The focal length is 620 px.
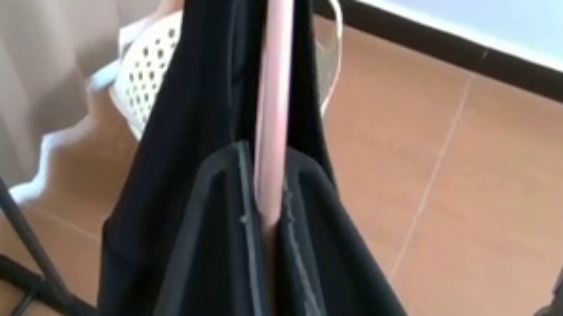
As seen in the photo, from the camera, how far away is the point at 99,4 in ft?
4.34

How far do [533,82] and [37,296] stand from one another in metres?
1.23

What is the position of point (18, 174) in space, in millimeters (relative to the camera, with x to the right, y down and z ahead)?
(-560, 33, 1258)

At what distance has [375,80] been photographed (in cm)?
159.4

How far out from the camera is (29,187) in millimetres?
1358

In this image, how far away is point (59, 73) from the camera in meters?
1.26

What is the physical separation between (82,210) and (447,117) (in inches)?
34.80

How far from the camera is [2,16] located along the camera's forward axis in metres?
0.99

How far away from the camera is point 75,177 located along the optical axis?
138.4cm

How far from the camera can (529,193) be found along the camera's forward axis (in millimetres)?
1417

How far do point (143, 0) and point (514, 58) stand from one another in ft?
2.93

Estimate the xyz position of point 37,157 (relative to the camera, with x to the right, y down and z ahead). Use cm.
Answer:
(-53.6, -0.3, 130.4)

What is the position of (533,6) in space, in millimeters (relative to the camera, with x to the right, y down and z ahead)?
(541, -327, 1431)

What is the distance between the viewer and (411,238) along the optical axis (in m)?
1.34

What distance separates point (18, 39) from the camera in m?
1.05
